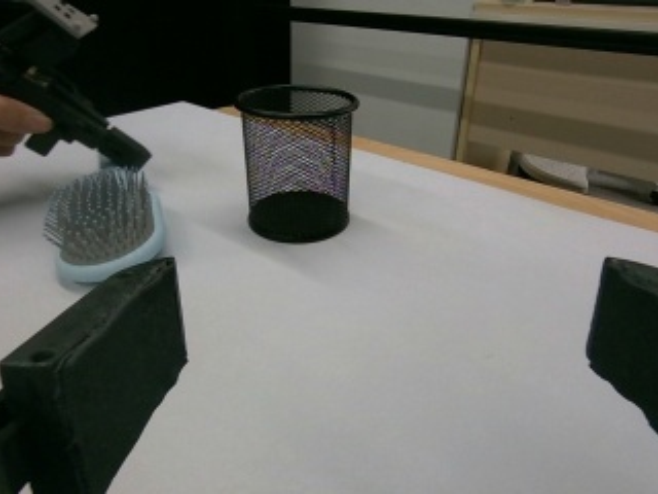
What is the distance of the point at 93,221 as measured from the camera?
29.7cm

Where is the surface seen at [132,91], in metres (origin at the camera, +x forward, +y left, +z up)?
(1.449, 0.629, 0.498)

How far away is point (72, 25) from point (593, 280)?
43.1 centimetres

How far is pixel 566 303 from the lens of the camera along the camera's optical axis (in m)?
0.28

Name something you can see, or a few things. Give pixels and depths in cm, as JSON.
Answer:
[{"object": "cup", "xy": [303, 167], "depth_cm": 30.6}]

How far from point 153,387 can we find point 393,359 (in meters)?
0.17

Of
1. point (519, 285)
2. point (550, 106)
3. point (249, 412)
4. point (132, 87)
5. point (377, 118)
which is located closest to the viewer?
point (249, 412)

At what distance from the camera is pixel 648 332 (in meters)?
0.08

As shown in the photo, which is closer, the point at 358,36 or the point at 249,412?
the point at 249,412

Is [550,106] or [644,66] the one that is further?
[550,106]

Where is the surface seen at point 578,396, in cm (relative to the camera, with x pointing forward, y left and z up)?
(21.2, -12.1, -7.3)

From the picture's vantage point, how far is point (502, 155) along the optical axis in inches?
72.10

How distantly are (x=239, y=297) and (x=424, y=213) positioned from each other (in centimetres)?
18.3

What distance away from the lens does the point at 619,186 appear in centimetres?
184.1

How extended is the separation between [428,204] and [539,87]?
3.738 feet

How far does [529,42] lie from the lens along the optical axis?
100.5 centimetres

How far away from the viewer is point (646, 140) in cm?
119.3

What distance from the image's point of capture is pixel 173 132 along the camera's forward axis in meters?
0.57
